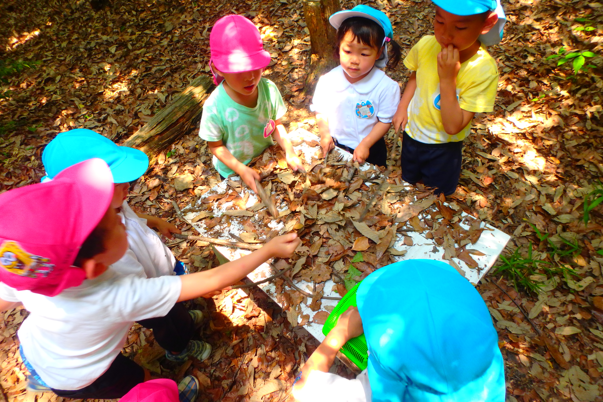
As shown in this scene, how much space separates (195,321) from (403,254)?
1.92 metres

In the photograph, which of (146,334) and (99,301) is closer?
(99,301)

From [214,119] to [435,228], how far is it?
188 cm

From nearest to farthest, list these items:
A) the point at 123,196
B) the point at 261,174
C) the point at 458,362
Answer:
the point at 458,362, the point at 123,196, the point at 261,174

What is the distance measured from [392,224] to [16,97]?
6.55m

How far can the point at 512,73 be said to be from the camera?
434 centimetres

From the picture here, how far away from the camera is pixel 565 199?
10.7ft

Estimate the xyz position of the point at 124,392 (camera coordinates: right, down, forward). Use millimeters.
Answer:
(-1164, 1261, 2078)

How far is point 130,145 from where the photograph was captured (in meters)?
4.10

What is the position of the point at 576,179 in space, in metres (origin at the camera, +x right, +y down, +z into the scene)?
(2.94, -0.23, 3.37)

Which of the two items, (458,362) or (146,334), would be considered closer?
(458,362)

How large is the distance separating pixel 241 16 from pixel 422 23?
13.7ft

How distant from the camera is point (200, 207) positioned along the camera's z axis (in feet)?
8.47

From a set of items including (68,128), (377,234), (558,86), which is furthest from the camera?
(68,128)

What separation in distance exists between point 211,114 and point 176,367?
2.14 meters

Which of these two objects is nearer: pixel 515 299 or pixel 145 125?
pixel 515 299

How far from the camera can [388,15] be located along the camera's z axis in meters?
5.35

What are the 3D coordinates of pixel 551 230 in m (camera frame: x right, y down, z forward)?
(2.47, 0.30, 3.12)

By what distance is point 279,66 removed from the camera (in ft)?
16.9

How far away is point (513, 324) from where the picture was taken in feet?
8.36

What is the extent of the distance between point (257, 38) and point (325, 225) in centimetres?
141

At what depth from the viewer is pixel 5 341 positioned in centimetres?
295

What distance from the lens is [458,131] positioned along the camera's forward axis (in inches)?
85.3
